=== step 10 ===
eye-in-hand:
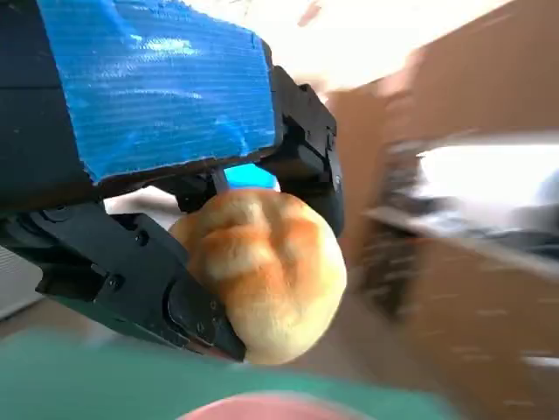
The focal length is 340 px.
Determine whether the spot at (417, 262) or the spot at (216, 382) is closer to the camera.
The spot at (216, 382).

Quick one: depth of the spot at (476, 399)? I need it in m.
Around 1.77 m.

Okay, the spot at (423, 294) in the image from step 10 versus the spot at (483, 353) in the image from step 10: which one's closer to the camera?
The spot at (483, 353) in the image from step 10.

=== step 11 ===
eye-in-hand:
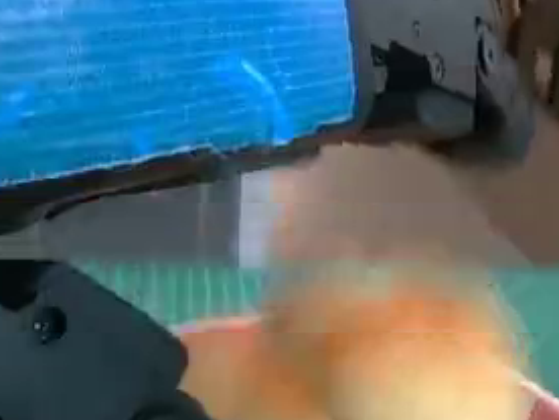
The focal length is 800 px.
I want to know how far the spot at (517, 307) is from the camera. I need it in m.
Around 0.46 m.

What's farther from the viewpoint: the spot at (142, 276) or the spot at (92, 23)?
The spot at (142, 276).

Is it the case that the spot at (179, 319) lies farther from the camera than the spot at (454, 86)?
Yes.

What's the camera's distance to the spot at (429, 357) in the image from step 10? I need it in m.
Around 2.14 m.

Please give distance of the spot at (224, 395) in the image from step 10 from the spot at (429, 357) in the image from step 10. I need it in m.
Around 2.13 m.

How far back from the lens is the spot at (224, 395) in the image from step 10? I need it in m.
Around 0.40 m.

